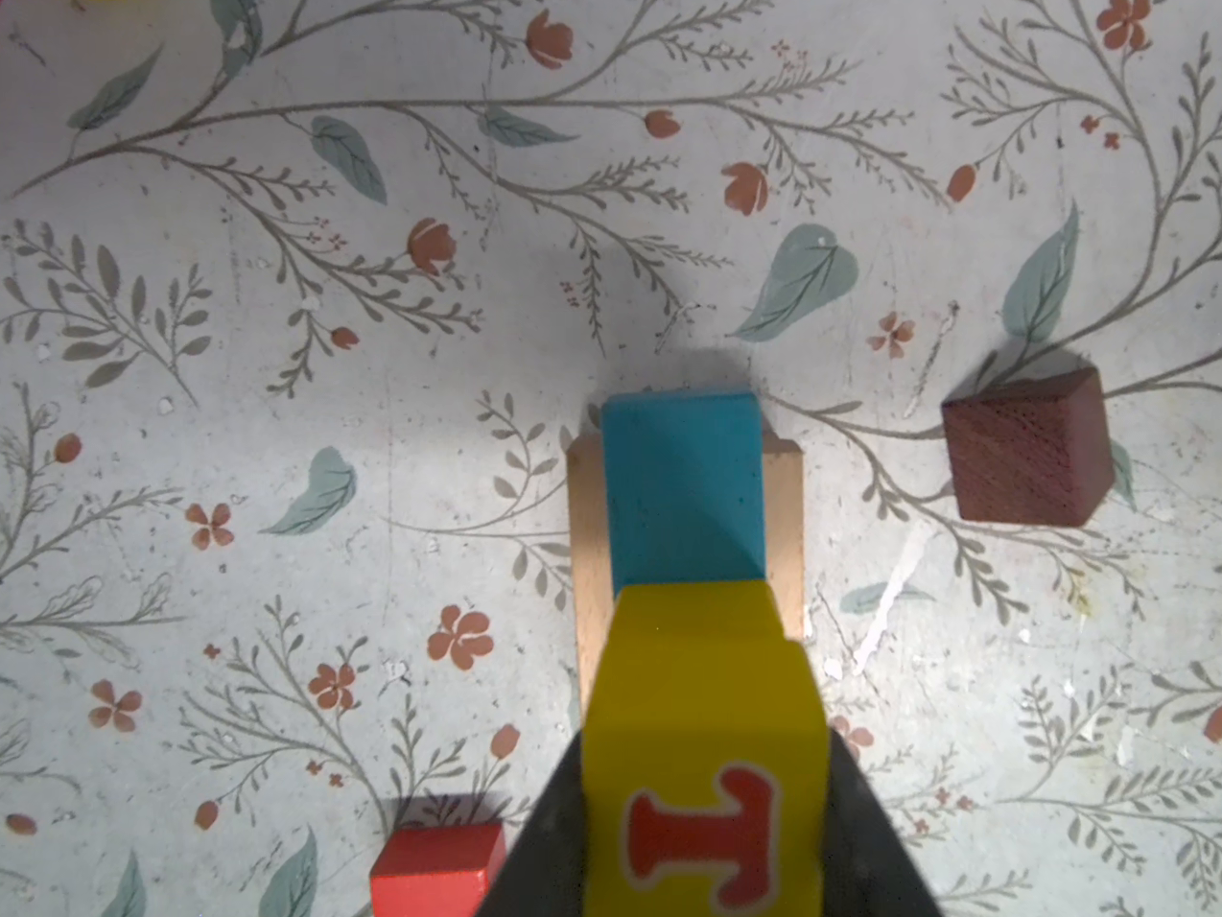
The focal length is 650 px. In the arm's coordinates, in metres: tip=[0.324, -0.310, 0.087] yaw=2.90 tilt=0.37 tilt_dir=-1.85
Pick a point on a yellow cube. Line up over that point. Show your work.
Yellow cube: at (705, 779)
Going straight down, the gripper lands at: (698, 771)
Error right in the image ≈ 0.001 m
Error up in the image ≈ 0.009 m
Image right, in the arm's axes = (cos(yaw), sin(yaw)) = (cos(2.90), sin(2.90)) = (-0.971, 0.239)
Image up, in the arm's axes = (-sin(yaw), cos(yaw)) = (-0.239, -0.971)
Move = error right × image right + error up × image up = 0.001 × (-0.971, 0.239) + 0.009 × (-0.239, -0.971) = (-0.003, -0.008) m
Goal = tip + move = (0.324, -0.310) + (-0.003, -0.008) = (0.321, -0.318) m
Length of the move = √((-0.003)² + (-0.008)²) = 0.009 m
Lined up already (within 0.02 m)? 0.009 < 0.02, so yes
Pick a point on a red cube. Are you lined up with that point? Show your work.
Red cube: at (431, 881)
Going straight down, the gripper lands at: (698, 771)
Error right in the image ≈ -0.065 m
Error up in the image ≈ -0.067 m
Image right, in the arm's axes = (cos(yaw), sin(yaw)) = (cos(2.90), sin(2.90)) = (-0.971, 0.239)
Image up, in the arm's axes = (-sin(yaw), cos(yaw)) = (-0.239, -0.971)
Move = error right × image right + error up × image up = -0.065 × (-0.971, 0.239) + (-0.067) × (-0.239, -0.971) = (0.079, 0.050) m
Goal = tip + move = (0.324, -0.310) + (0.079, 0.050) = (0.403, -0.260) m
Length of the move = √(0.079² + 0.050²) = 0.093 m
Lined up (within 0.02 m)? 0.093 ≥ 0.02, so no
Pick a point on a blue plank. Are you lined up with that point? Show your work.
Blue plank: at (685, 489)
Going straight down, the gripper lands at: (698, 771)
Error right in the image ≈ -0.002 m
Error up in the image ≈ 0.033 m
Image right, in the arm's axes = (cos(yaw), sin(yaw)) = (cos(2.90), sin(2.90)) = (-0.971, 0.239)
Image up, in the arm's axes = (-sin(yaw), cos(yaw)) = (-0.239, -0.971)
Move = error right × image right + error up × image up = -0.002 × (-0.971, 0.239) + 0.033 × (-0.239, -0.971) = (-0.006, -0.033) m
Goal = tip + move = (0.324, -0.310) + (-0.006, -0.033) = (0.318, -0.343) m
Length of the move = √((-0.006)² + (-0.033)²) = 0.034 m
Lined up (within 0.02 m)? 0.034 ≥ 0.02, so no
